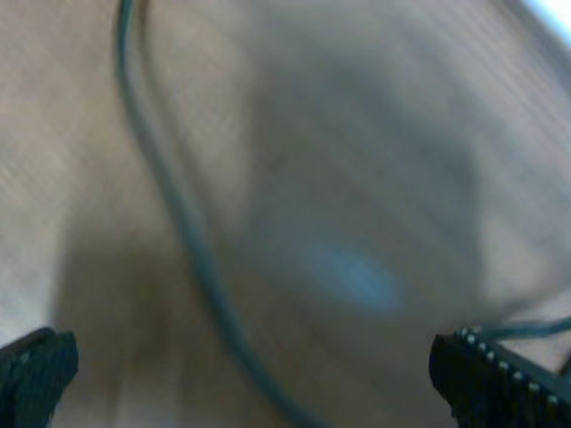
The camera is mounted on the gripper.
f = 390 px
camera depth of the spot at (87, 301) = 11.4 cm
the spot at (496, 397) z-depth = 7.2 cm
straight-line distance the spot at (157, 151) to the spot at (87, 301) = 5.3 cm
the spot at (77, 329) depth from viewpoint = 11.2 cm
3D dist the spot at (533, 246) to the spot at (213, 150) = 13.6 cm
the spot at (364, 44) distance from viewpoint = 16.2 cm
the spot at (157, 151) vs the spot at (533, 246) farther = the spot at (533, 246)
